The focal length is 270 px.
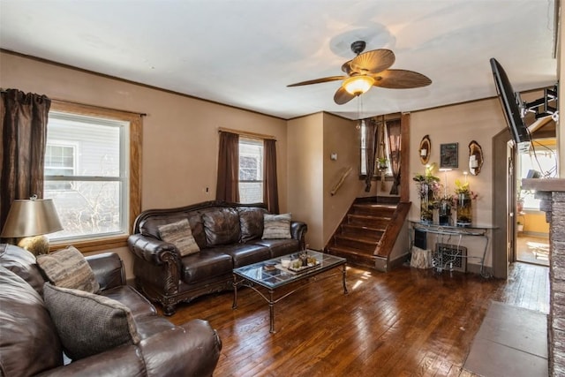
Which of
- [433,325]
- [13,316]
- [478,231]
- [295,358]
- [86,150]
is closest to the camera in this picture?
[13,316]

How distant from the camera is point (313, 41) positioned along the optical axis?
100 inches

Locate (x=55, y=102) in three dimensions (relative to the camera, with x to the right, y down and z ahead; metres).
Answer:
(-2.53, -0.95, 3.03)

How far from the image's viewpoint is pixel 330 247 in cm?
520

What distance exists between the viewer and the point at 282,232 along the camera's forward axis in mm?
4258

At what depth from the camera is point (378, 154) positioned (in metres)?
6.46

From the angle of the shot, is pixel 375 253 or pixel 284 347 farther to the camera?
pixel 375 253

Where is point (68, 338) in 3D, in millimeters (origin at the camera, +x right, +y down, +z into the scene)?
(-926, 649, 1176)

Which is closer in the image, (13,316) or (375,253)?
(13,316)

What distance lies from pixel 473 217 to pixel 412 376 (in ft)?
10.6

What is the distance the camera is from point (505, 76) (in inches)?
71.2

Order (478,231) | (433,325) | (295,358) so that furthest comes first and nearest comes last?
(478,231)
(433,325)
(295,358)

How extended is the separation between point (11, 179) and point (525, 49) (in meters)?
5.26

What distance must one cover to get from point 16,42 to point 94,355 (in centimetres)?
315

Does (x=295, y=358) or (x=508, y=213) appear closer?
(x=295, y=358)

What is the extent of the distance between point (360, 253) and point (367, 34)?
3.46 m

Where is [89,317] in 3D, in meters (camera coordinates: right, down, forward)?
(-0.81, 0.54, 1.15)

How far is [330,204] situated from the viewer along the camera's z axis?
5.30 metres

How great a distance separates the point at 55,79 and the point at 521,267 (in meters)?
7.20

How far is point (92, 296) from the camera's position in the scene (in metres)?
1.21

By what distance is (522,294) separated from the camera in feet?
11.3

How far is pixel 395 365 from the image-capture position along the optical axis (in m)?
2.09

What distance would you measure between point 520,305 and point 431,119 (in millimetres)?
3022
